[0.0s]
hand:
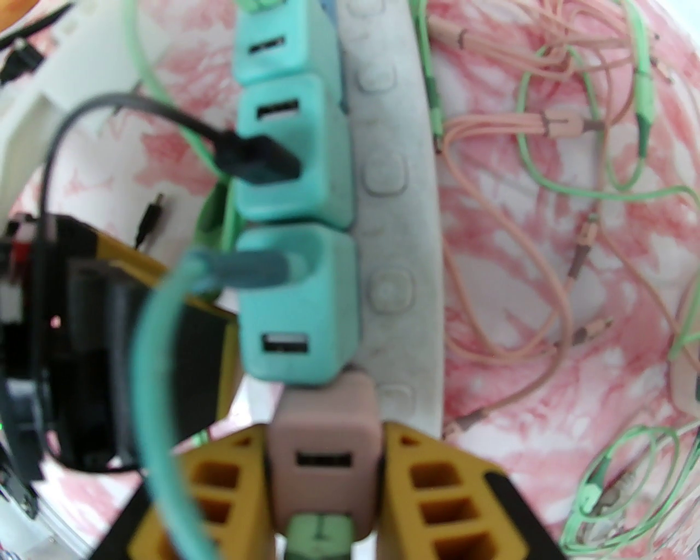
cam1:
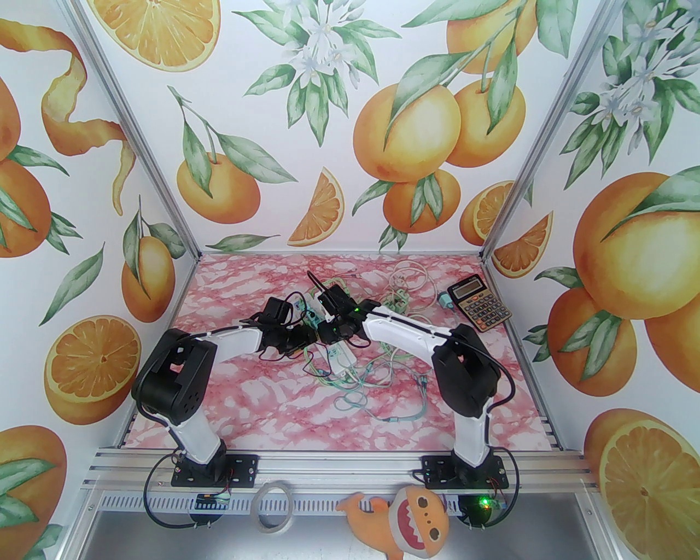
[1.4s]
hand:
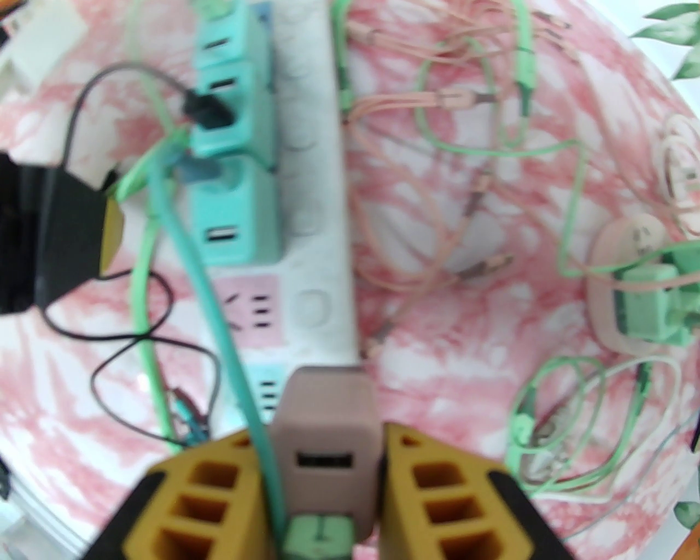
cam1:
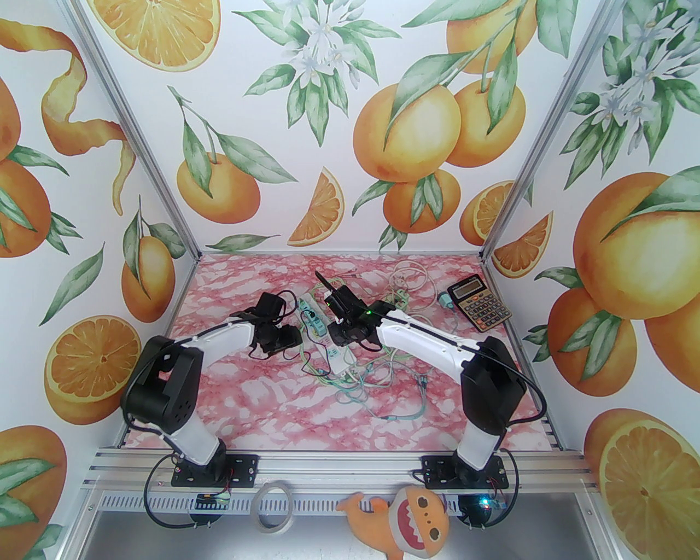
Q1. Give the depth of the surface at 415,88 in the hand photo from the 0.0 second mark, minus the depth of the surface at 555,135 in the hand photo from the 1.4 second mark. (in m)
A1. -0.08 meters.

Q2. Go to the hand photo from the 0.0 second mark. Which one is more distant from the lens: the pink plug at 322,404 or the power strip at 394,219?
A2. The power strip.

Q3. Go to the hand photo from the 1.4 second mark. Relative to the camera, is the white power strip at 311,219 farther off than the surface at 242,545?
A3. Yes.

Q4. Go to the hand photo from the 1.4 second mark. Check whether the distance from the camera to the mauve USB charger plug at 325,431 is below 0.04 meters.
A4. No.

